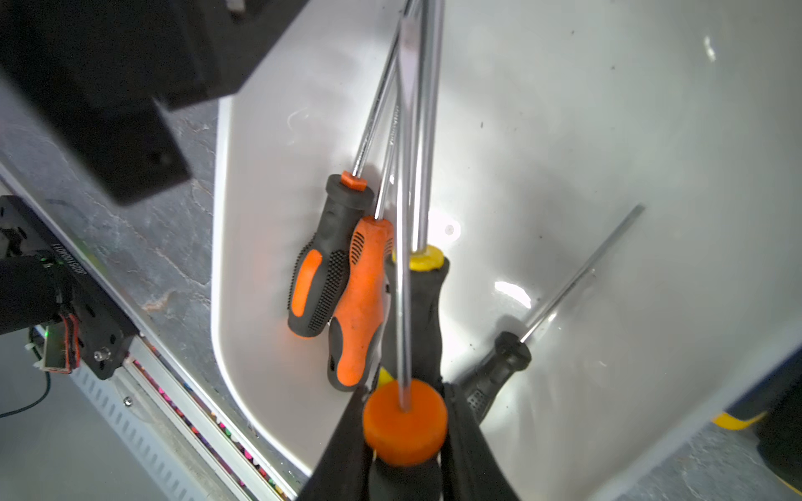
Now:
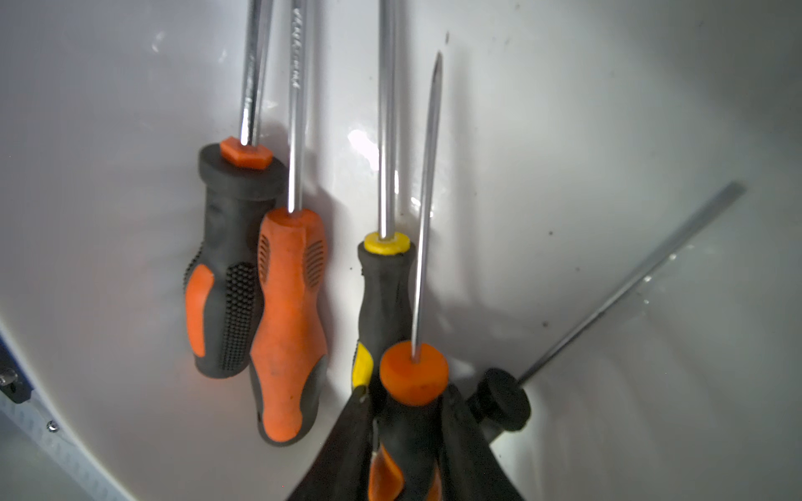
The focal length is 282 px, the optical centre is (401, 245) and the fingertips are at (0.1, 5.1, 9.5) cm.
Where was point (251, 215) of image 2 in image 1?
[352, 218]
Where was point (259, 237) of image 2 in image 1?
[353, 234]
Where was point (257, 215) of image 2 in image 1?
[355, 219]
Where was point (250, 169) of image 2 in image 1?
[356, 190]
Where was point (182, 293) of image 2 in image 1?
[292, 271]
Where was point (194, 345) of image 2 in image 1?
[296, 307]
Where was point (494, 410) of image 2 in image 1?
[507, 356]
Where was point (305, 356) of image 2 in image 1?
[373, 319]
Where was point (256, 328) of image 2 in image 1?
[340, 297]
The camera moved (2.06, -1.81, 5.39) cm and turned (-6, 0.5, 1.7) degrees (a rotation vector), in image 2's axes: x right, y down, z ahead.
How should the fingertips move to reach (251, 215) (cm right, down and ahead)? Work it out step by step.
In image 1: (352, 218)
Lens distortion: small
Without the rotation = (352, 218) rotated by (6, -0.5, -1.7) degrees = (347, 189)
Shift in x = 347 - 251 = 96 px
Pixels from centre = 347 - 401 = -54 px
Depth = (focal length * move right - pixels from centre * move ahead) / shift = (282 * 2.06 - (-54) * 5.39) / 96 = (580.92 - (-291.06)) / 96 = 871.98 / 96 = 9.1 cm
Right of the camera = (x - centre x) * depth / focal length = (251 - 401) * 9.1 / 282 = -4.8 cm
Down from the camera = (y - centre y) * depth / focal length = (215 - 245) * 9.1 / 282 = -1.0 cm
From the fingertips = (right, down, depth) - fingertips = (-4.8, -1.0, 9.1) - (0.1, 5.1, 9.5) = (-4.9, -6.1, -0.4) cm
Between the fingers? no
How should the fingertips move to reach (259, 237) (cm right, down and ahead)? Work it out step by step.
In image 1: (353, 234)
Lens distortion: small
Without the rotation = (353, 234) rotated by (6, -0.5, -1.7) degrees = (349, 206)
Shift in x = 349 - 259 = 90 px
Pixels from centre = 349 - 401 = -52 px
Depth = (focal length * move right - pixels from centre * move ahead) / shift = (282 * 2.06 - (-52) * 5.39) / 90 = (580.92 - (-280.28)) / 90 = 861.2 / 90 = 9.6 cm
Right of the camera = (x - centre x) * depth / focal length = (259 - 401) * 9.6 / 282 = -4.8 cm
Down from the camera = (y - centre y) * depth / focal length = (237 - 245) * 9.6 / 282 = -0.3 cm
From the fingertips = (right, down, depth) - fingertips = (-4.8, -0.3, 9.6) - (0.1, 5.1, 9.5) = (-4.9, -5.4, 0.1) cm
Between the fingers? no
